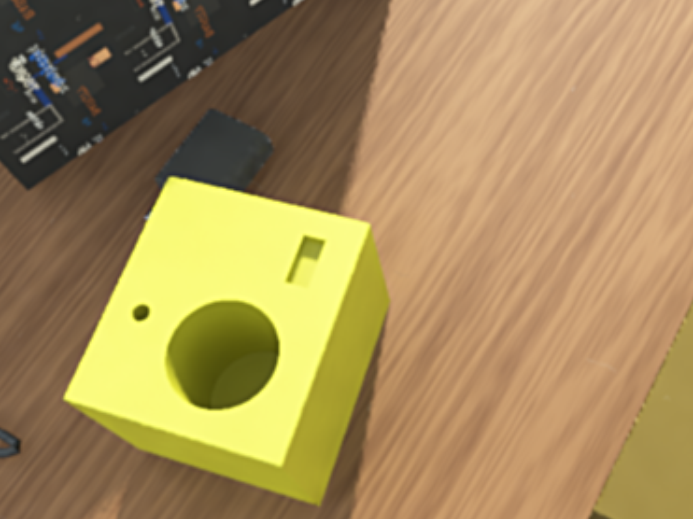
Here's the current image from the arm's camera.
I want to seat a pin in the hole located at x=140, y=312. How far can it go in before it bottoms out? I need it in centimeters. 0.8
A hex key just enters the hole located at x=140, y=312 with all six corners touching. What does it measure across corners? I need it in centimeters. 0.7
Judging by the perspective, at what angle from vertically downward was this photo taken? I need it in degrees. 27
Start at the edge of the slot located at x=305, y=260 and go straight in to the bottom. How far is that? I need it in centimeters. 0.5
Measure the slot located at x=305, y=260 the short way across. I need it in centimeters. 0.9
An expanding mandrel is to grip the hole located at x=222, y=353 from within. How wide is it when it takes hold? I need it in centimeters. 3.8
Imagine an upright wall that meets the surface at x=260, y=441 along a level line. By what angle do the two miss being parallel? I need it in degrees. 90
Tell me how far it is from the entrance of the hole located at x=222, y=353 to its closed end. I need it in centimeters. 5.2
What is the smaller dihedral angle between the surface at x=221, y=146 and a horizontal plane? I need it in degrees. 0
